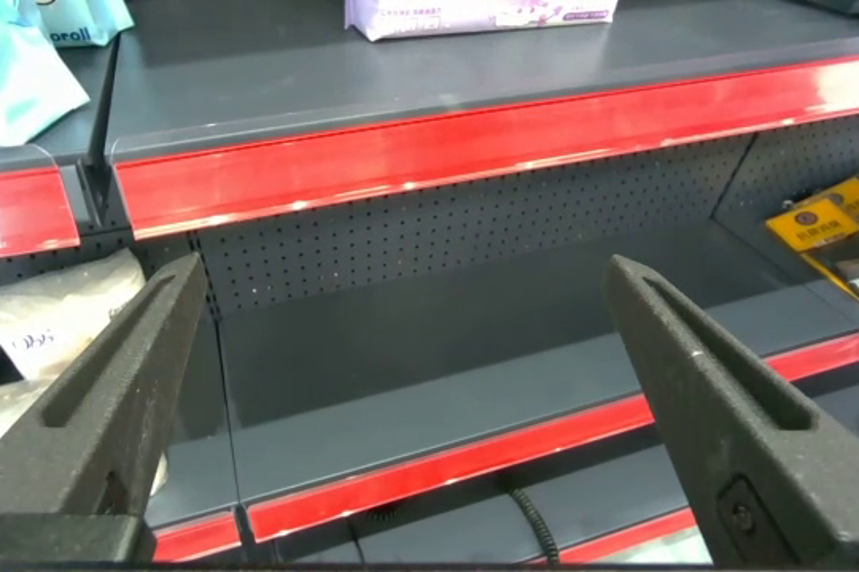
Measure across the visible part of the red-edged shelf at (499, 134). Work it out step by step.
Real size ≈ 3.9 cm
Edges: (495, 106), (505, 174)
Size in the image = √((505 − 495)² + (174 − 106)²) = 69 px
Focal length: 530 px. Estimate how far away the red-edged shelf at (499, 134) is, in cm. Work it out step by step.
Distance = focal length × real size ÷ size in the image = 530 × 3.9 ÷ 69 = 30.0 cm
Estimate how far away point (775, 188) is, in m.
0.920
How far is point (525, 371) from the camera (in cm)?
67.8
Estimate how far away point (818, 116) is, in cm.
36.4
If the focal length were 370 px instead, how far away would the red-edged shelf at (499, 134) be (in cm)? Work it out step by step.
Distance = focal length × real size ÷ size in the image = 370 × 3.9 ÷ 69 = 20.9 cm
